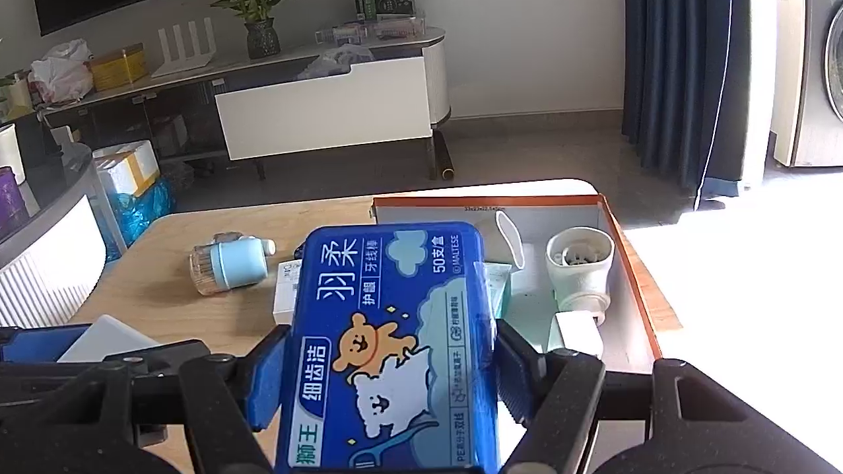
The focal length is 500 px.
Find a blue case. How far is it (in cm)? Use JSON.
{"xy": [389, 376], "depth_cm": 11.3}
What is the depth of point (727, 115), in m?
1.055
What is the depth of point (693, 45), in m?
1.068
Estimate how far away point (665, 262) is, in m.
1.002
